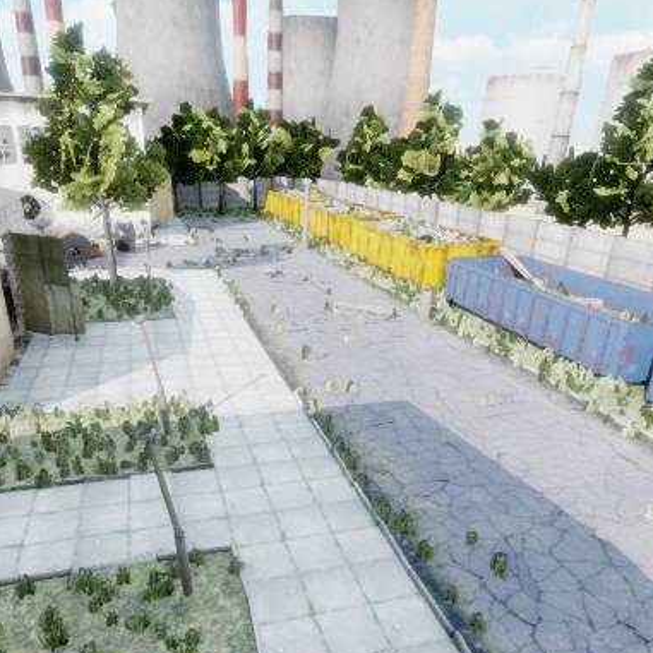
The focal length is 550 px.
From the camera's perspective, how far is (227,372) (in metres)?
18.8

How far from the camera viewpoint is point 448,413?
54.3 ft

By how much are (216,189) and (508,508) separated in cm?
6291

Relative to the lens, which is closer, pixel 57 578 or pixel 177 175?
pixel 57 578

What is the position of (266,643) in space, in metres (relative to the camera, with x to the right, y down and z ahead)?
(-0.95, 5.02, 8.03)

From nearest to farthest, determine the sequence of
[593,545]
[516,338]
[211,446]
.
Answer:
[593,545]
[211,446]
[516,338]

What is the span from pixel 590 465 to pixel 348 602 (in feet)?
26.9

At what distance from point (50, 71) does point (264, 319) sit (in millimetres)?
14921

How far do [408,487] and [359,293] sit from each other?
743 inches

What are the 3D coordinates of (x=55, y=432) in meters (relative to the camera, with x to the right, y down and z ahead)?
(-6.94, 2.74, 13.41)

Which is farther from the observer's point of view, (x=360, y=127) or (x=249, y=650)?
(x=360, y=127)

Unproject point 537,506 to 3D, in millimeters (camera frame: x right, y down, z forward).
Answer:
(4711, 4081, 12140)

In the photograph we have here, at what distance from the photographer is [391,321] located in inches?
1012

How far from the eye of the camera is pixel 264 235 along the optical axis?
49.9 meters

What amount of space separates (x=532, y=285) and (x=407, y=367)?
8.85 meters

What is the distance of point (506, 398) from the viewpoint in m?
17.8

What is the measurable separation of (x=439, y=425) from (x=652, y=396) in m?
7.25

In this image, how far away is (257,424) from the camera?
50.0 feet

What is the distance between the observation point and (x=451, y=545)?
10.5 m

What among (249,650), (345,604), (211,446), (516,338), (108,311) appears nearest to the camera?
(249,650)

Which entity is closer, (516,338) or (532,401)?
(532,401)

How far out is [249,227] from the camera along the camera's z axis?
2164 inches

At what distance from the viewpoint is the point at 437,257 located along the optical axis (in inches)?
1244
